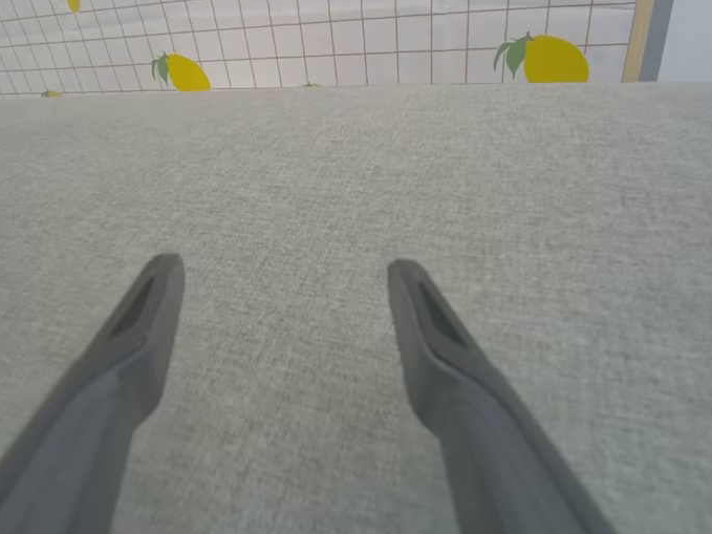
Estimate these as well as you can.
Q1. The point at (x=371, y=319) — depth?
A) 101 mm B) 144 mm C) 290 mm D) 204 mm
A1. B

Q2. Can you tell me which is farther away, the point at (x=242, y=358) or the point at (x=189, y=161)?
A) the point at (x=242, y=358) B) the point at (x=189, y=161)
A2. B

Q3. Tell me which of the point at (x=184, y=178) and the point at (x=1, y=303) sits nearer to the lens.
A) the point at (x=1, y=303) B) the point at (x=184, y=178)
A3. A

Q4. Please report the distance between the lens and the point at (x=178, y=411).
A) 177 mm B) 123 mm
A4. B

